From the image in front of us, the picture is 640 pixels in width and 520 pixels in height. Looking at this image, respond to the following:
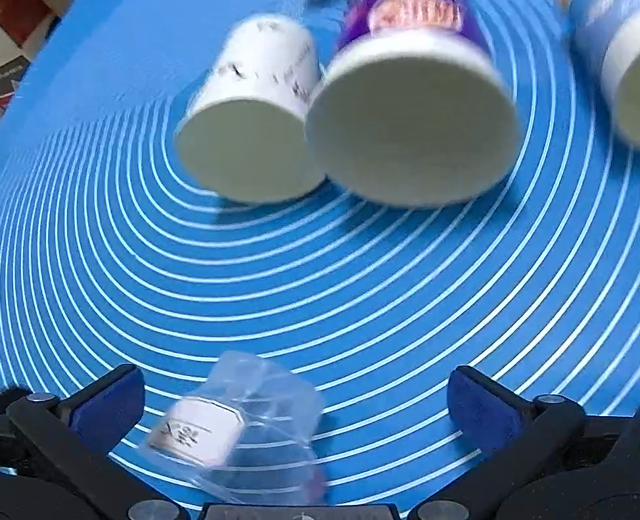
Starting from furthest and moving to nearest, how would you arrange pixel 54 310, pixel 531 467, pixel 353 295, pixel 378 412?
pixel 54 310 > pixel 353 295 > pixel 378 412 > pixel 531 467

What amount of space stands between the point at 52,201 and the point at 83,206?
42mm

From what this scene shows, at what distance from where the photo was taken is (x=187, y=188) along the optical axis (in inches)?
10.44

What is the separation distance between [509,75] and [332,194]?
0.107m

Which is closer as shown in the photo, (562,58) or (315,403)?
(315,403)

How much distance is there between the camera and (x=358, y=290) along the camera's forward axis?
0.202m

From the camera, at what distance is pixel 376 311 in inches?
7.70

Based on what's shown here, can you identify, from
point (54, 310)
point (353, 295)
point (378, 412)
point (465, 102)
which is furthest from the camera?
point (54, 310)

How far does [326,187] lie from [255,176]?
0.034m

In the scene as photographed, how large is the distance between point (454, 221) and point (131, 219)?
18.2 centimetres

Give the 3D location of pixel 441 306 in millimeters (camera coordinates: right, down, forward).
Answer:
(47, 18, 186)

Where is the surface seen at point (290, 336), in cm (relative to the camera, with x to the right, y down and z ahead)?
(-1.2, 3.2, 20.5)

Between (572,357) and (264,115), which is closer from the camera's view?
(572,357)

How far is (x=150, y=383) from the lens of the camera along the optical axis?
221mm

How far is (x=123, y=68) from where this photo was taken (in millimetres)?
355

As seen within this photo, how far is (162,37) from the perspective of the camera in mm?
353

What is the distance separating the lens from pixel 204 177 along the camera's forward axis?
0.727 feet

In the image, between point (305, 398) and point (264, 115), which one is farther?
point (264, 115)

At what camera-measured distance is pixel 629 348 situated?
0.151m

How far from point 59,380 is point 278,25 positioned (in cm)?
22.5

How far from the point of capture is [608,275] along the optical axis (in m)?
0.165

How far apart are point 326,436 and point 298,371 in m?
0.030

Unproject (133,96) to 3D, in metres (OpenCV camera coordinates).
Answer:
(-0.137, -0.121, 0.330)
